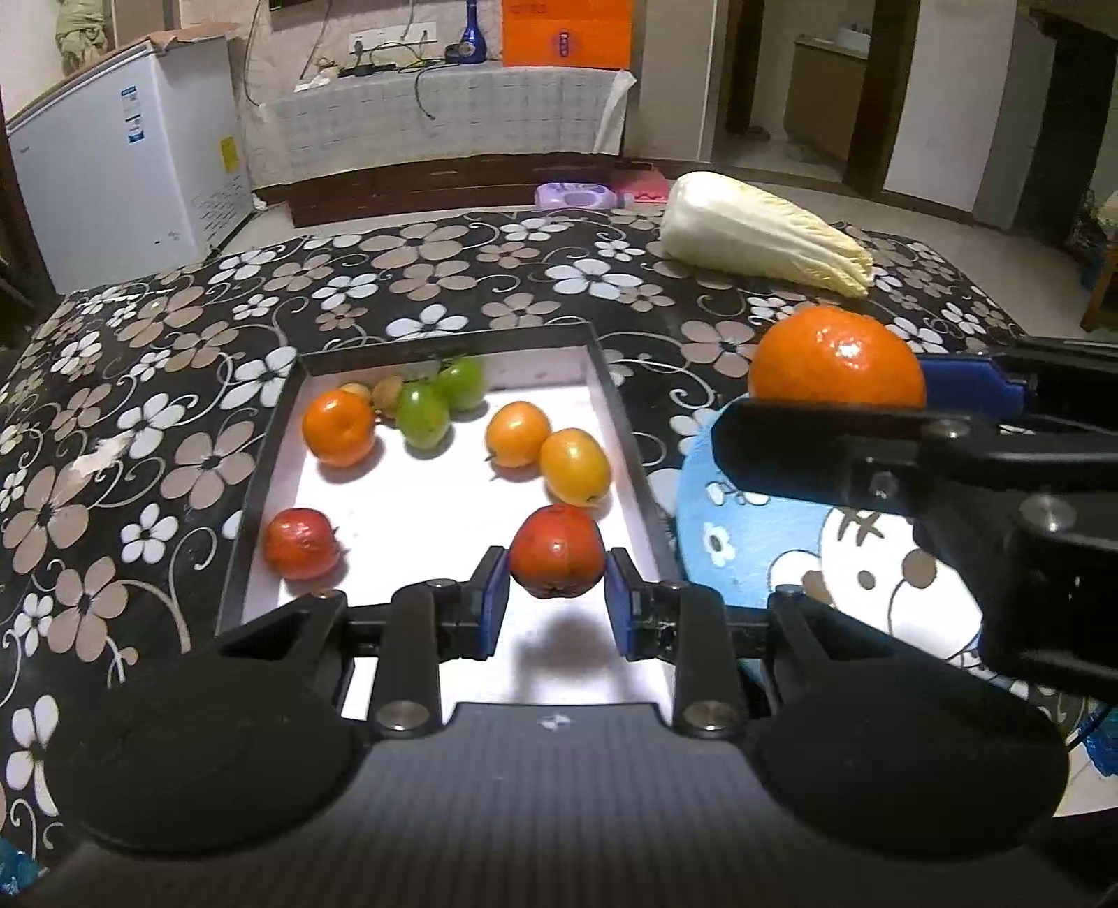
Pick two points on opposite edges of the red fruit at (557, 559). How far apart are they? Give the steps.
Physical size ≈ 2.8 cm
Edge pixels: (557, 504), (557, 596)
Size in the image = 596 - 504 = 92 px
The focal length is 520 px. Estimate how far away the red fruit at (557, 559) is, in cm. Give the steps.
Depth = focal length × physical size / size in the image = 520 × 2.8 / 92 = 15.8 cm
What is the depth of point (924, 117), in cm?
175.4
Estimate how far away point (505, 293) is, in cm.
39.8
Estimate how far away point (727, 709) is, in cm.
6.2
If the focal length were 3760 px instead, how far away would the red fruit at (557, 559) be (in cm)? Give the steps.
Depth = focal length × physical size / size in the image = 3760 × 2.8 / 92 = 114.4 cm
